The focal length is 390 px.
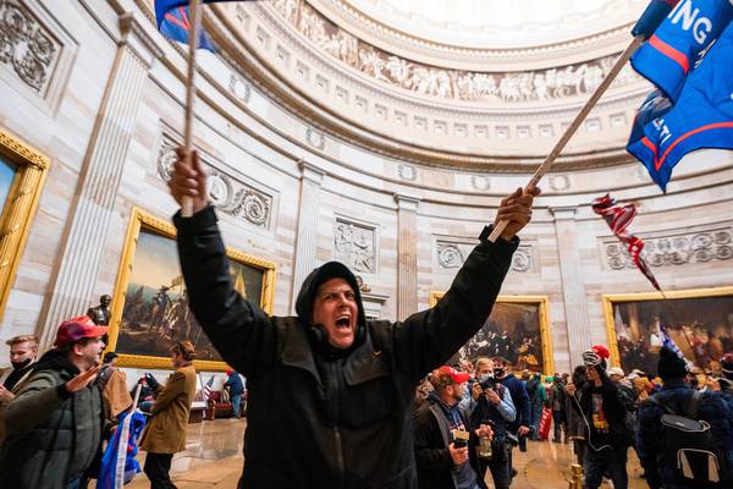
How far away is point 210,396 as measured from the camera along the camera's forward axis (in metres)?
8.78

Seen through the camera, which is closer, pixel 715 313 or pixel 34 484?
pixel 34 484

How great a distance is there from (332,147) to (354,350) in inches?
523

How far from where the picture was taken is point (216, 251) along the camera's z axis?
1.17 metres

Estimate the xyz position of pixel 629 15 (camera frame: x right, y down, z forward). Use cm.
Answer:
(1115, -970, 1652)

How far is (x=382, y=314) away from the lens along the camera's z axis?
13336 millimetres

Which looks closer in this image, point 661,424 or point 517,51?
point 661,424

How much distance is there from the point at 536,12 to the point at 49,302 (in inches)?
935

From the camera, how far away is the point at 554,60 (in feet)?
58.2

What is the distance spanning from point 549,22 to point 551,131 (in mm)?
6617

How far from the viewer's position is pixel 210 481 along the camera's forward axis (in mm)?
4609

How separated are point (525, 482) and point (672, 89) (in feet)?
16.5

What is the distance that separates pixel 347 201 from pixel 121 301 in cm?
815

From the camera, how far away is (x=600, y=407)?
4.17 m

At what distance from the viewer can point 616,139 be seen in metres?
15.6

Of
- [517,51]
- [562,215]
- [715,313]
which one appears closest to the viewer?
[715,313]

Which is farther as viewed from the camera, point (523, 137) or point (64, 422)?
point (523, 137)

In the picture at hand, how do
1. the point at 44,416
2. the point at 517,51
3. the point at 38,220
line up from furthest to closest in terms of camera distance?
the point at 517,51, the point at 38,220, the point at 44,416

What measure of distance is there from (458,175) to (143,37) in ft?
38.4

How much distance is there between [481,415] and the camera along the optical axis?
4.47 metres

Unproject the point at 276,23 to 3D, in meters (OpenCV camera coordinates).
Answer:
(-3.01, -7.39, 13.07)

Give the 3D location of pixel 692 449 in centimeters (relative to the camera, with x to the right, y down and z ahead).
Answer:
(241, 151, 289)

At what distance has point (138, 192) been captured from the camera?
7996 mm
